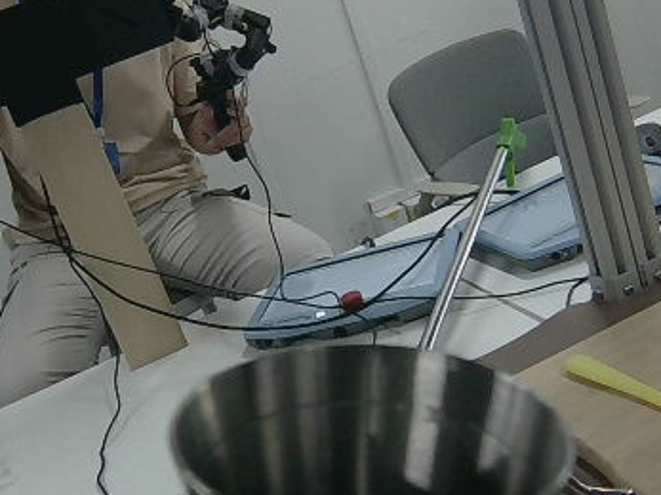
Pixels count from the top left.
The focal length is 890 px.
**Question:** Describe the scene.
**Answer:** A shiny metal container stands in the foreground by a white table with blue-framed panels and black cables on it. Behind the table, a seated person in a tan top and light trousers holds a black mechanical device. A grey chair, a metal post and a wooden surface with a yellow object are also in view.

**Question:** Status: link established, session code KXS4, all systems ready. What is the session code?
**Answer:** The session code is KXS4.

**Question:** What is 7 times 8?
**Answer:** 56

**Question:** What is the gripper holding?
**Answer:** Nothing that can be seen

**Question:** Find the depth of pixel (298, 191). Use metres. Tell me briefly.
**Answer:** Its depth is about 2.76 m.

